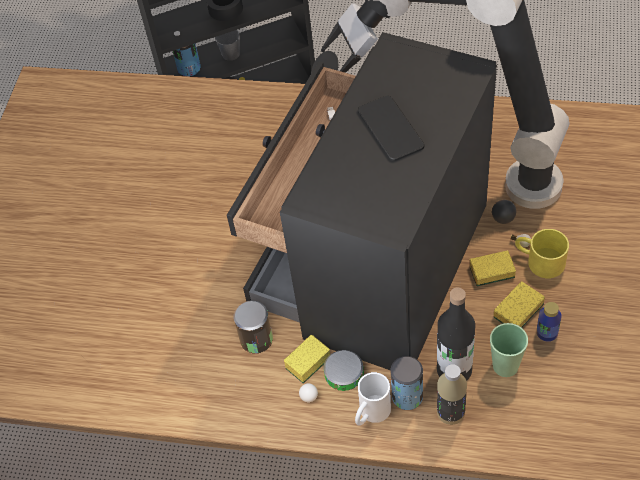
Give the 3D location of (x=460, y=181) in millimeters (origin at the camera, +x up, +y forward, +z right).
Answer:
(119, 2236, 285)

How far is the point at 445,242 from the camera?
7.486 feet

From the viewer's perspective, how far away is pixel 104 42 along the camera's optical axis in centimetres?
417.2

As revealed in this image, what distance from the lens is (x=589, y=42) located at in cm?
397.5

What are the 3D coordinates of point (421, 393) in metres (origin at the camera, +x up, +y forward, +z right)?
(-0.319, 2.287, 0.211)

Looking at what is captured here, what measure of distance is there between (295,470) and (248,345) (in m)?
0.84

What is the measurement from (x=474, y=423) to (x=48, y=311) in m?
1.00

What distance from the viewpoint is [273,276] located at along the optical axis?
2.51 m

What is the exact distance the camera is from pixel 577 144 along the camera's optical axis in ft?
8.83

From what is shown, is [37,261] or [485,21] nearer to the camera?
[485,21]

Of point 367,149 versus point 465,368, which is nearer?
point 367,149

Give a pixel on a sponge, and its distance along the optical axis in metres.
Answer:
(492, 268), 2.469 metres

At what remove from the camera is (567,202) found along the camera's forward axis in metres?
2.59

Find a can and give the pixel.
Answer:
[253, 327]

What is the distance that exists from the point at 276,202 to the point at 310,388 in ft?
1.31

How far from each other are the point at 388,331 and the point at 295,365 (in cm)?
23.9

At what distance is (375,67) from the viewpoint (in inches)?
88.42

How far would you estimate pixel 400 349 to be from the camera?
2.28 m

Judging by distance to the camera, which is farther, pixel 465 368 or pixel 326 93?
pixel 326 93
